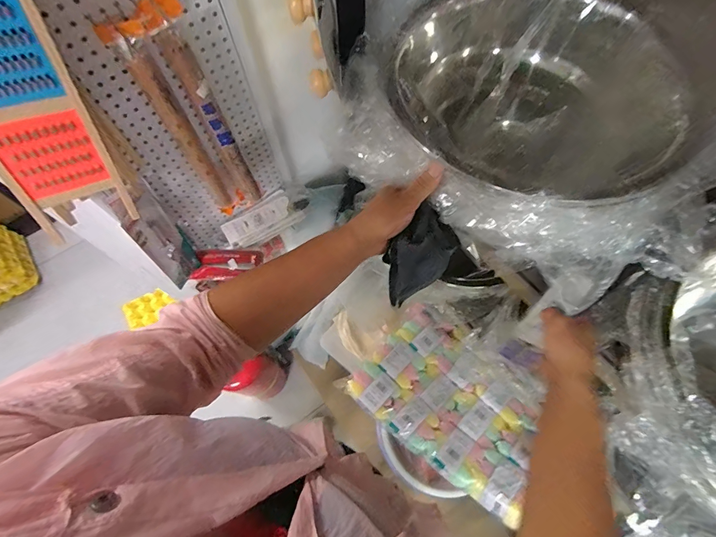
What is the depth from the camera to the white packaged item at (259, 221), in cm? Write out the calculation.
Opposite edges: (228, 242), (306, 194)
Actual size parallel to the image plane: about 18.5 cm
Size in pixels = sqrt((306 - 228)^2 + (242 - 194)^2) = 92 px
Focal length: about 370 px
Depth = focal length * actual size / size in pixels = 370 * 18.5 / 92 = 74.4 cm
